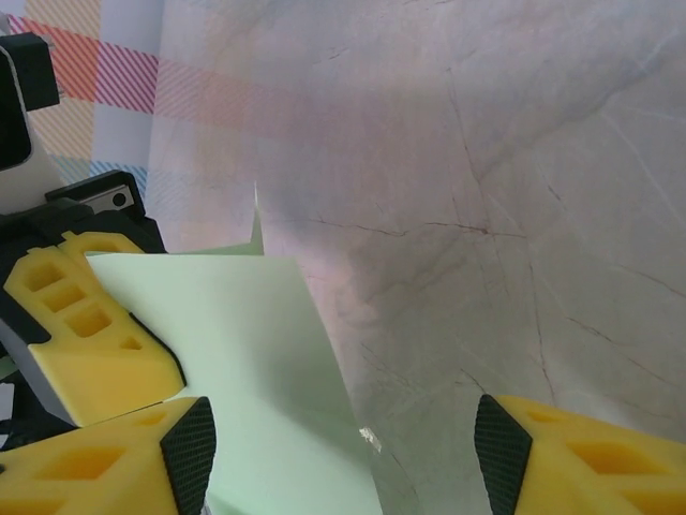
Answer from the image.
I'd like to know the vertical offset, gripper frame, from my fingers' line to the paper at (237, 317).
16mm up
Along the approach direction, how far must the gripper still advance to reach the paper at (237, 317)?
16mm
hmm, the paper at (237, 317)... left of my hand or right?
left
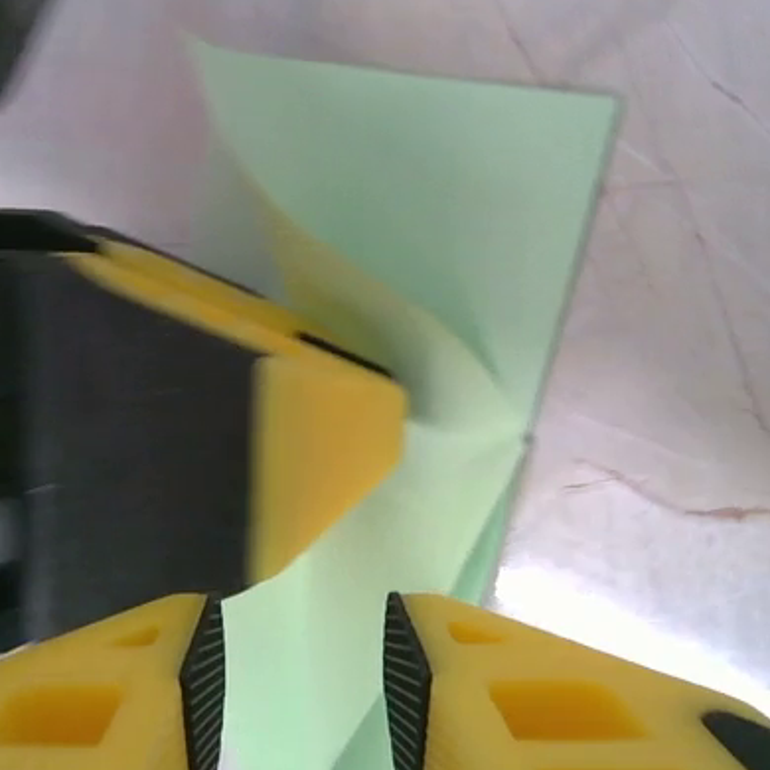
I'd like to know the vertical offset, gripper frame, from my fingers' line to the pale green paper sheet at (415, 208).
30mm up
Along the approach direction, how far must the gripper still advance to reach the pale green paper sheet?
74mm
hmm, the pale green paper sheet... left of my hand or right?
right
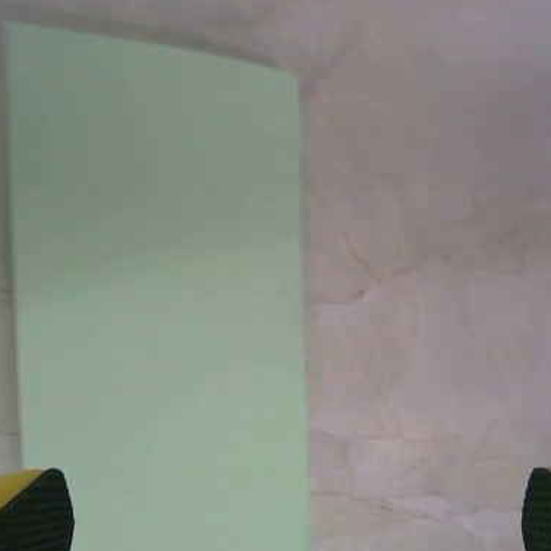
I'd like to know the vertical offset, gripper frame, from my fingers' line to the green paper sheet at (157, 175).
20mm up
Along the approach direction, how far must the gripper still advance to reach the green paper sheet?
118mm
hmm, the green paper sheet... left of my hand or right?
left
